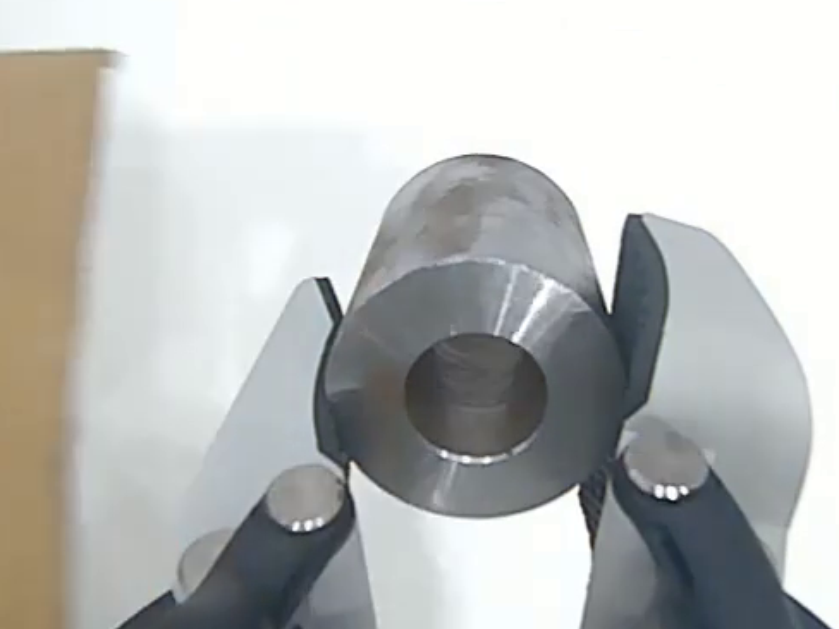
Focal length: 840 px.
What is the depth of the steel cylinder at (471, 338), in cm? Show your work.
Real span: about 3.8 cm
Edges: (323, 381), (602, 301)
Span in the image = sqrt((602 - 323)^2 + (381 - 301)^2) = 290 px
Depth = focal length * real span / span in the image = 840 * 3.8 / 290 = 11.0 cm
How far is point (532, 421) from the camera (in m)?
0.110
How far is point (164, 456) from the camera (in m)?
0.326
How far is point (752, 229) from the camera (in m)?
0.353
